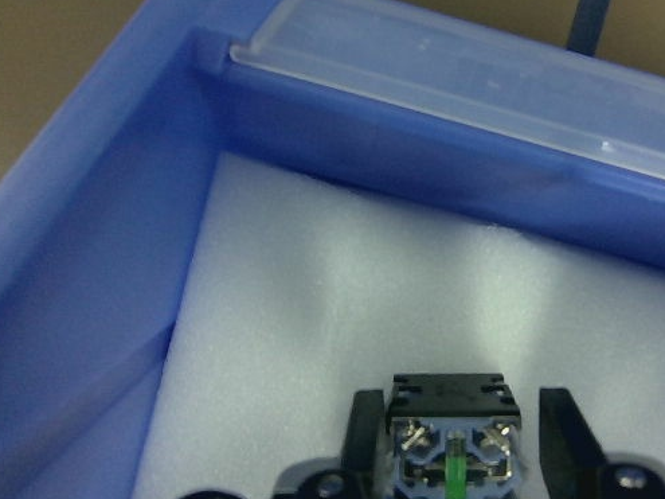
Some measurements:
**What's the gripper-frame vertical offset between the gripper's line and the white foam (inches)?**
1.2 inches up

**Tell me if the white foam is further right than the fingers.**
no

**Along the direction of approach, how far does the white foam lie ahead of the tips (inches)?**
~0.9 inches

